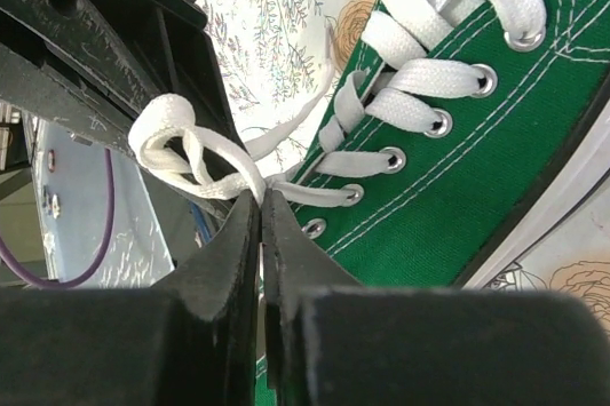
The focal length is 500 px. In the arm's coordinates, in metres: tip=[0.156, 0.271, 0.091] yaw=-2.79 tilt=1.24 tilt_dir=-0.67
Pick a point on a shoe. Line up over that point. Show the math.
Shoe: pixel (521, 61)
Spot straight below the gripper: (326, 195)
Gap right in the image ~ 0.053 m
Gap up in the image ~ 0.038 m
Image right, in the arm's axes = (cos(yaw), sin(yaw)) = (cos(-2.79), sin(-2.79)) = (-0.939, -0.344)
Image up, in the arm's axes = (-sin(yaw), cos(yaw)) = (0.344, -0.939)
Move = gap right * image right + gap up * image up = 0.053 * (-0.939, -0.344) + 0.038 * (0.344, -0.939) = (-0.037, -0.054) m
Target = tip + move = (0.156, 0.271) + (-0.037, -0.054) = (0.119, 0.217) m
Distance to move = sqrt((-0.037)**2 + (-0.054)**2) = 0.065 m
Lined up before moving (within 0.02 m)? 0.065 >= 0.02, so no
